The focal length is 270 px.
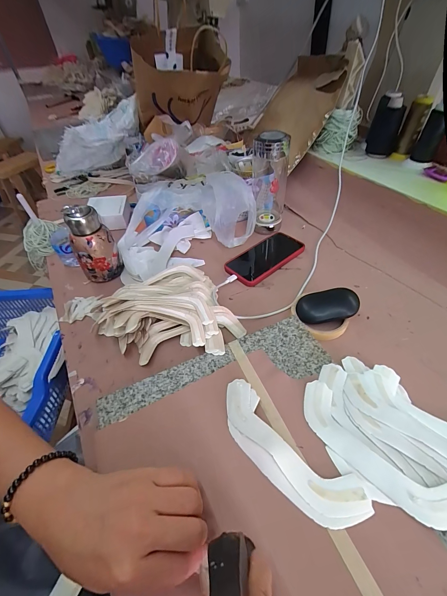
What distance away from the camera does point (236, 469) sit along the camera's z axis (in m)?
0.275

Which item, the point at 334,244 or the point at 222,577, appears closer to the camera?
the point at 222,577

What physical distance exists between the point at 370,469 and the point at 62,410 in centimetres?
55.3

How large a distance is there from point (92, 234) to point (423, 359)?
1.789 feet

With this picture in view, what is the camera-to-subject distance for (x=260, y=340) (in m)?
0.381

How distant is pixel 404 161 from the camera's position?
0.594 meters

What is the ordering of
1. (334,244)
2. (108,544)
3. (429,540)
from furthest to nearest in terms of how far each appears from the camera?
1. (334,244)
2. (429,540)
3. (108,544)

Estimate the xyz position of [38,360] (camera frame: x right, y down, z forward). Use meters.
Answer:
(-0.379, 0.128, 0.547)

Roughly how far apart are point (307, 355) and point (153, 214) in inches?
16.87

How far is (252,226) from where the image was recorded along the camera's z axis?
1.825 feet

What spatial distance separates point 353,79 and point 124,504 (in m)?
0.796

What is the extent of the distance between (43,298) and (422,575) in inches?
30.55

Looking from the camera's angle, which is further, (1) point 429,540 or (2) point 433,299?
(2) point 433,299

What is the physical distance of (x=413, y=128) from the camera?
1.868 ft

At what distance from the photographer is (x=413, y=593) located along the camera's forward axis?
0.686ft

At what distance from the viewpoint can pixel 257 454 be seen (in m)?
0.273

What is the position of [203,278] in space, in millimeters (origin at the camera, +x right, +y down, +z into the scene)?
(-35, -34, 472)

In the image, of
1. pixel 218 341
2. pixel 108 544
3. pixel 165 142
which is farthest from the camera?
pixel 165 142

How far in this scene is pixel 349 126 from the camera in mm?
589

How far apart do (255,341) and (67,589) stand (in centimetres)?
30.1

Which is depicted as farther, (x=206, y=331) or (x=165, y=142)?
(x=165, y=142)

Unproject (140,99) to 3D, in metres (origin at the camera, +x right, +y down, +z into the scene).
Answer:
(-0.215, -0.512, 0.691)

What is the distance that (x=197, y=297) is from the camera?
1.347ft
